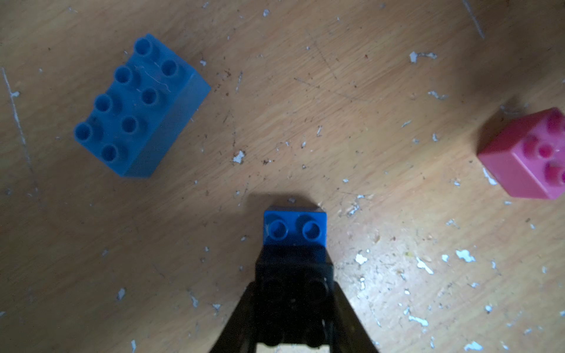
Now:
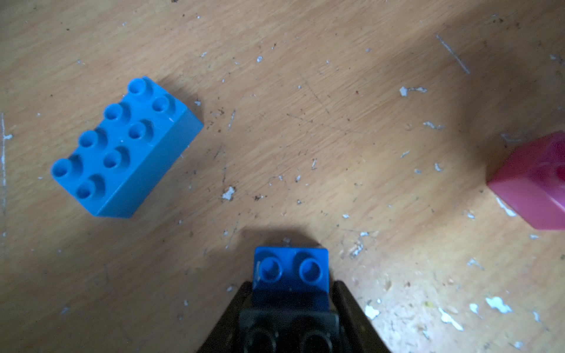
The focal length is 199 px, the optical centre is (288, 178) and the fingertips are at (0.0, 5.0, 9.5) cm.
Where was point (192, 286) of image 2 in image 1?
[211, 236]
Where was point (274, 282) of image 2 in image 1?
[281, 239]
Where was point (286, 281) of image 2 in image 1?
[291, 239]
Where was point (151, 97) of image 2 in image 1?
[158, 59]
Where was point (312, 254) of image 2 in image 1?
[313, 216]
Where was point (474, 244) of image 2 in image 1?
[455, 208]
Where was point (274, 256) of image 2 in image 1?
[280, 218]
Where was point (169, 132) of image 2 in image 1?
[180, 97]
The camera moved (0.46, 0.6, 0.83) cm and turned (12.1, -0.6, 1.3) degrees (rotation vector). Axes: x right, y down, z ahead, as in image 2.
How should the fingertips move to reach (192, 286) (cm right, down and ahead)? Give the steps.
Match in image 1: (211, 236)
Lens distortion: small
Corrected for the turn = (211, 236) rotated by (-12.1, 0.6, -1.3) degrees = (208, 287)
Disparity in x = 208 − 192 = 16 px
Pixels from centre = 208 − 288 = -80 px
Depth = (focal length × move right − pixels from centre × move ahead) ÷ disparity = (199 × 0.46 − (-80) × 0.83) ÷ 16 = (91.54 − (-66.4)) ÷ 16 = 157.94 ÷ 16 = 9.9 cm
Right of the camera ≈ -4.8 cm
Down from the camera ≈ 5.1 cm
From the fingertips = (right, down, depth) − fingertips = (-4.8, 5.1, 9.9) − (0.0, 5.0, 9.5) = (-4.8, 0.1, 0.4) cm
Between the fingers? maybe
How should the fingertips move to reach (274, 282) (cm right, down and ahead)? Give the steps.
Match in image 1: (281, 239)
Lens distortion: small
Corrected for the turn = (281, 239) rotated by (-12.1, 0.6, -1.3) degrees = (285, 289)
Disparity in x = 285 − 274 = 11 px
Pixels from centre = 285 − 288 = -3 px
Depth = (focal length × move right − pixels from centre × move ahead) ÷ disparity = (199 × 0.46 − (-3) × 0.83) ÷ 11 = (91.54 − (-2.49)) ÷ 11 = 94.03 ÷ 11 = 8.5 cm
Right of the camera ≈ -0.6 cm
Down from the camera ≈ 4.2 cm
From the fingertips = (right, down, depth) − fingertips = (-0.6, 4.2, 8.5) − (0.0, 5.0, 9.5) = (-0.6, -0.8, -1.0) cm
Between the fingers? maybe
